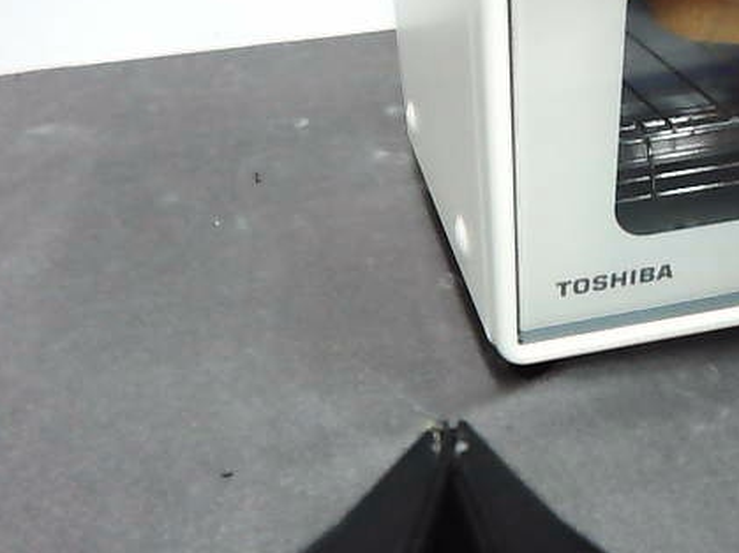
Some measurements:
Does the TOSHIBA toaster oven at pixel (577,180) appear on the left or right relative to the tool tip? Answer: It's right for the TOSHIBA toaster oven at pixel (577,180).
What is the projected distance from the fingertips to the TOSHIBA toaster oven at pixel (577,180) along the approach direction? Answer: Close to 5.3 inches.
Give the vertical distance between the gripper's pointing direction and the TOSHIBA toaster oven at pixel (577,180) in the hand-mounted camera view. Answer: I'd say 0.6 inches up.
